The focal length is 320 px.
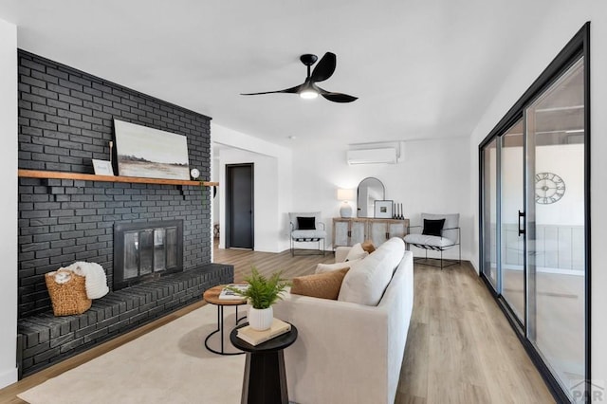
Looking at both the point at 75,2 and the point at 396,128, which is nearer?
the point at 75,2

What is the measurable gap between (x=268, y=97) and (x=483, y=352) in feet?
10.9

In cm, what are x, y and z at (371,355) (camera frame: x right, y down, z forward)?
(36, 81, 173)

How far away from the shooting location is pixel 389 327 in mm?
1748

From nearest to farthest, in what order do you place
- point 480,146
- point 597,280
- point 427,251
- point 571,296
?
point 597,280 < point 571,296 < point 480,146 < point 427,251

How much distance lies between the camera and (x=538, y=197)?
7.89 feet

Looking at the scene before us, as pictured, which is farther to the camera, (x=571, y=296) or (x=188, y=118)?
(x=188, y=118)

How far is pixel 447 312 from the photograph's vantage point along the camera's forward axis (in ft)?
11.7

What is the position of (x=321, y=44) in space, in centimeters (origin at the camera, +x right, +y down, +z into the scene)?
(14, -123, 254)

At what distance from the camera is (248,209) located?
7.83 metres

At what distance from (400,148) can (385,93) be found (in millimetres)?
3253

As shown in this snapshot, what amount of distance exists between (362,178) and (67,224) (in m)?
5.52

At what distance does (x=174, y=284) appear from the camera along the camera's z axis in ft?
11.9

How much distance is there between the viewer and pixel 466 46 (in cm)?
259

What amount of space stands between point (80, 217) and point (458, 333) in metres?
3.72

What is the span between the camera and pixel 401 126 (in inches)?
213

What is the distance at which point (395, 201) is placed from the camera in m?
6.93

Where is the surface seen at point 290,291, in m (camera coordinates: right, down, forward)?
(-0.08, 0.57, 2.08)

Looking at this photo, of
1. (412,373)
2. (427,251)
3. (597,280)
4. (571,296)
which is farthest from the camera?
(427,251)

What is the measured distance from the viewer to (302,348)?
6.24ft

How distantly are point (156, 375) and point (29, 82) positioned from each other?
260cm

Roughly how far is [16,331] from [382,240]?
5641mm

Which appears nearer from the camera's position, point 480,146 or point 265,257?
point 480,146
